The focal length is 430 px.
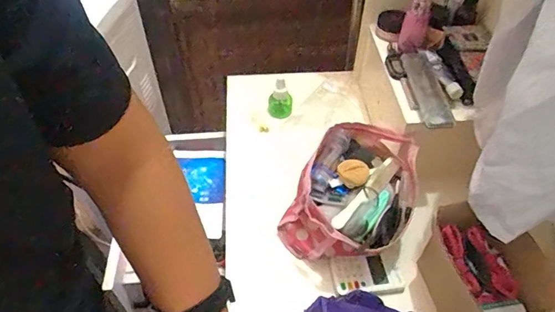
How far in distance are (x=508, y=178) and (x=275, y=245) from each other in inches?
17.35

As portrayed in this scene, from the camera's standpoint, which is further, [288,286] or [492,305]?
[288,286]

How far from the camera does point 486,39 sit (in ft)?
1.943

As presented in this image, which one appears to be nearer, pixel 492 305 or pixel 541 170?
pixel 541 170

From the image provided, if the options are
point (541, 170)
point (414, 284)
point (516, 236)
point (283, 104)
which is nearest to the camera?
point (541, 170)

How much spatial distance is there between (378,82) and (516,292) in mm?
369

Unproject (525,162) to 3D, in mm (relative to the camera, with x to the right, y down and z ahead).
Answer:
(238, 7, 409)

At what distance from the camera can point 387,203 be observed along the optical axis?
21.47 inches

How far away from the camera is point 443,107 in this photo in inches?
22.69

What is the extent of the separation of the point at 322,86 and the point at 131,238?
0.565 m

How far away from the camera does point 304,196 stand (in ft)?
1.759

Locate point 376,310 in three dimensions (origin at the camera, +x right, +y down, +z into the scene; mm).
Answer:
(121, 189, 522)

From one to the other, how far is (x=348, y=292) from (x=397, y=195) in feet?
0.461

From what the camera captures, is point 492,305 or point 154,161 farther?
point 492,305

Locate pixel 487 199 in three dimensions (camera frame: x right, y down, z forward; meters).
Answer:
(0.228, 0.048, 0.464)

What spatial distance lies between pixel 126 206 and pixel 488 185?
1.192 ft

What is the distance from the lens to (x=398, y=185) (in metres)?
0.559

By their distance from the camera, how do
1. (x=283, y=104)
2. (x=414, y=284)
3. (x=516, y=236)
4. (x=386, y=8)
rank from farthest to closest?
(x=283, y=104)
(x=386, y=8)
(x=414, y=284)
(x=516, y=236)

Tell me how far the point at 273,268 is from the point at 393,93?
14.61 inches

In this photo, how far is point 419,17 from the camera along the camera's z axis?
643 millimetres

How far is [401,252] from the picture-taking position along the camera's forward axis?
0.587 metres

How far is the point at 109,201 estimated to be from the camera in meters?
0.354

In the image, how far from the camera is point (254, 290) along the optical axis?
0.783 m
